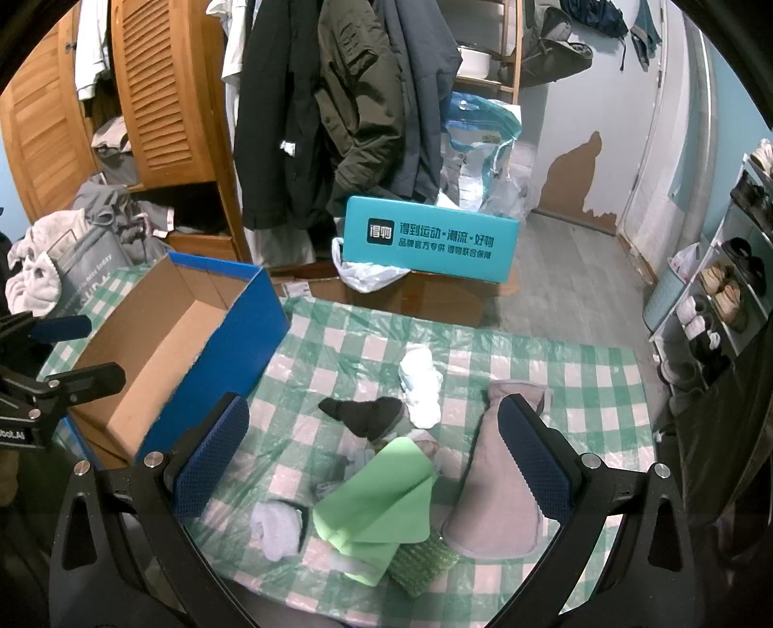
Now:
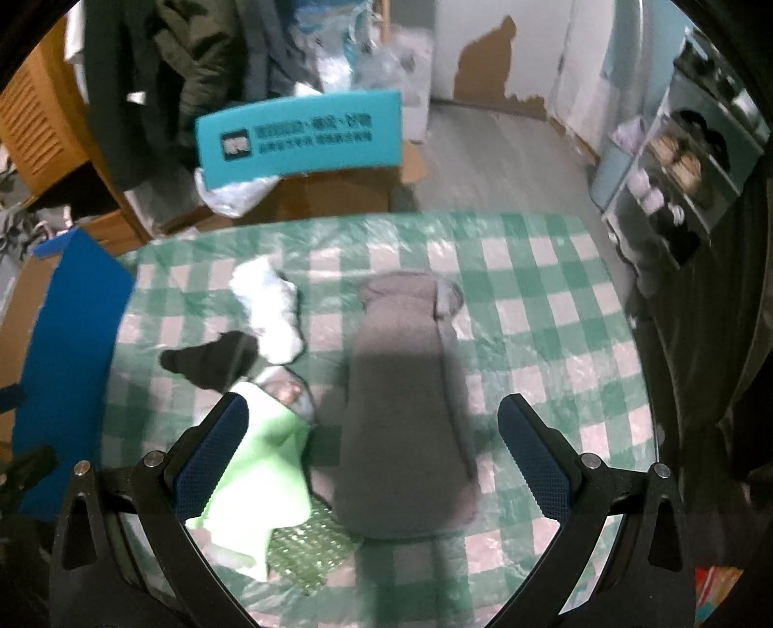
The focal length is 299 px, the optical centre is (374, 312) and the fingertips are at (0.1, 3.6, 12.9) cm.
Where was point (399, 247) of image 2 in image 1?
[511, 360]
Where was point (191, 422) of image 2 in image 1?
[335, 457]
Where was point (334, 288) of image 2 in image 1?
[464, 381]
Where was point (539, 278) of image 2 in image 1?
[597, 396]
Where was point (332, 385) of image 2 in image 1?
[454, 449]
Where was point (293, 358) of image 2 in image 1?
[432, 426]
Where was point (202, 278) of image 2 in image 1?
[357, 346]
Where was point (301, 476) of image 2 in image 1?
[428, 508]
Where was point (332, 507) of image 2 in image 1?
[441, 533]
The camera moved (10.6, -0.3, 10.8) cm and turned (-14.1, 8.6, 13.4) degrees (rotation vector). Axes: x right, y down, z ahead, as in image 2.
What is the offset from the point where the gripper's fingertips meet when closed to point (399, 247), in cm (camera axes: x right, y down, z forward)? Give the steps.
In image 1: (511, 360)
Lens distortion: too large to triangulate
Depth by eye ≈ 29.7 cm
Right of the camera = (x - centre x) · depth / focal length = (399 - 374) · 29.7 / 299 = 2.5 cm
Down from the camera = (y - centre y) · depth / focal length = (247 - 312) · 29.7 / 299 = -6.5 cm
Offset = (right, down, depth) - fingertips = (2.5, -6.5, 29.7) - (0.1, 3.6, 12.9) = (2.4, -10.1, 16.8) cm
Between the fingers? no
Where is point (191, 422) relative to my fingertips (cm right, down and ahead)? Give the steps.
In image 1: (335, 457)
Lens distortion: too large to triangulate
Depth by eye ≈ 22.5 cm
Right of the camera ≈ -16.9 cm
Down from the camera ≈ 10.2 cm
Offset = (right, down, depth) - fingertips = (-16.9, 10.2, 22.5) - (0.1, 3.6, 12.9) = (-17.0, 6.6, 9.6) cm
Between the fingers? no
